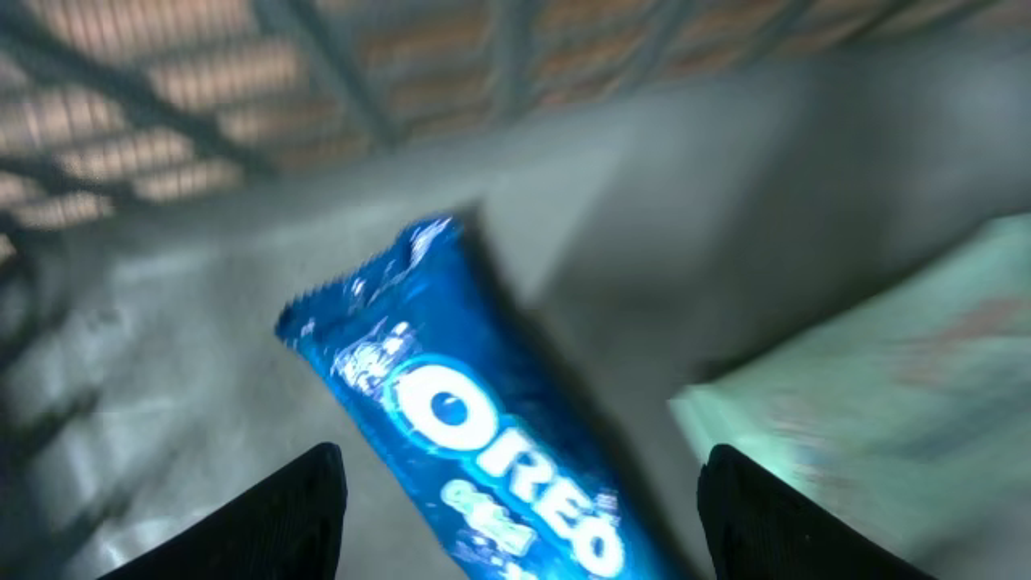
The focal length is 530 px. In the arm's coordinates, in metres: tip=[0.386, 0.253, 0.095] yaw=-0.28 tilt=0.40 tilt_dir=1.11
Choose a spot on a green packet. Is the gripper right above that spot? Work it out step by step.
Green packet: at (878, 411)
Spot straight below the gripper: (501, 391)
Error right in the picture ≈ 0.114 m
Error up in the picture ≈ -0.006 m
Picture right, in the arm's axes = (cos(yaw), sin(yaw)) = (cos(-0.28), sin(-0.28)) = (0.961, -0.276)
Picture up, in the arm's axes = (-sin(yaw), cos(yaw)) = (0.276, 0.961)
Move = error right · picture right + error up · picture up = 0.114 · (0.961, -0.276) + (-0.006) · (0.276, 0.961) = (0.108, -0.037) m
Goal = tip + move = (0.386, 0.253) + (0.108, -0.037) = (0.494, 0.216) m
Length of the move = √(0.108² + (-0.037)²) = 0.114 m
Lined up (within 0.02 m)? 0.114 ≥ 0.02, so no
